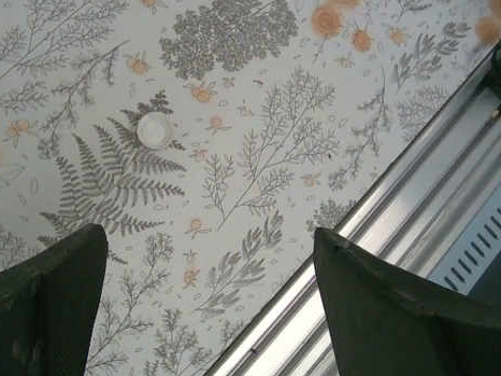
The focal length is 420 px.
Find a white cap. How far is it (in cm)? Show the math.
Position in the image: (153, 129)
Endpoints: (154, 112), (154, 149)
Apparent size = 149 − 112 = 37 px
Real size ≈ 3.0 cm
Distance = focal length × real size / apparent size = 420 × 3.0 / 37 = 34.1 cm
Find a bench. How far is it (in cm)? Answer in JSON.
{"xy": [381, 83], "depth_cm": 39.5}
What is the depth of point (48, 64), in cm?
34.4
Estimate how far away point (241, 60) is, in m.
0.374
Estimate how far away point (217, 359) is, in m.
0.339
